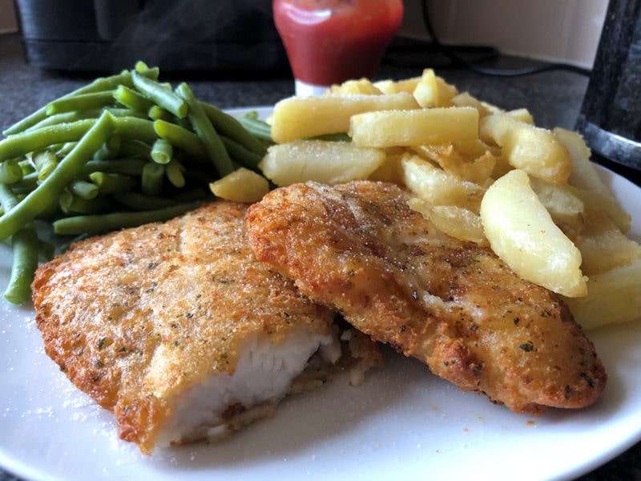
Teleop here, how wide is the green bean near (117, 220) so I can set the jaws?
0.3in

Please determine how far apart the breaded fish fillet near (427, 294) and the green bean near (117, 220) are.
5.9in

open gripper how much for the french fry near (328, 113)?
0.6in

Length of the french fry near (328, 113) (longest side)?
2.5in

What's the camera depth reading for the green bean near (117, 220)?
15.1in

